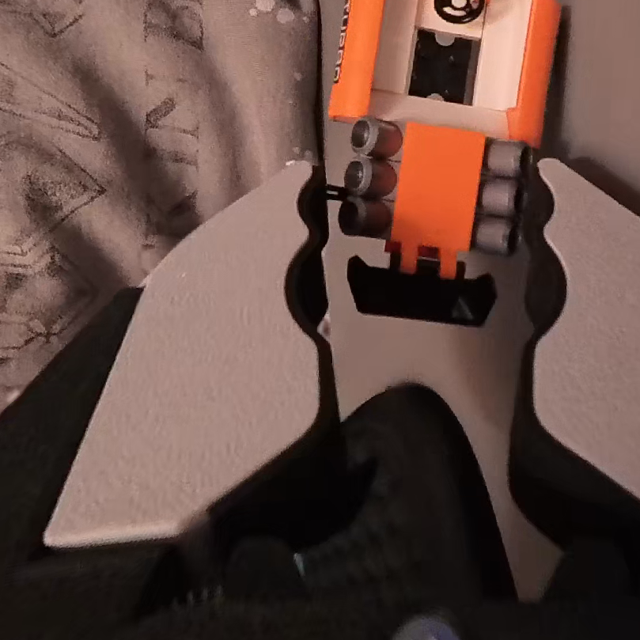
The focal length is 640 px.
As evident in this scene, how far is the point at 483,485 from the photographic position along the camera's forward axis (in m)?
0.193

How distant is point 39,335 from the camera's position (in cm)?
30.9

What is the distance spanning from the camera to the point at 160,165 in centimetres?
31.2

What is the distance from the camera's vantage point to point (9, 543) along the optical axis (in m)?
0.071

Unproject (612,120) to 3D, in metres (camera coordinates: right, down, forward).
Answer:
(0.062, -0.042, 0.120)

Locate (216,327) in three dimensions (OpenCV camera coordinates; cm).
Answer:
(-1.3, 0.0, 9.0)

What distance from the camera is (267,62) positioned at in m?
0.298

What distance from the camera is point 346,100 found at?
0.133 meters

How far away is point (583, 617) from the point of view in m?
0.054

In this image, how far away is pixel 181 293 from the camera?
97 millimetres

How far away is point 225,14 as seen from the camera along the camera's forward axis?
0.987 ft
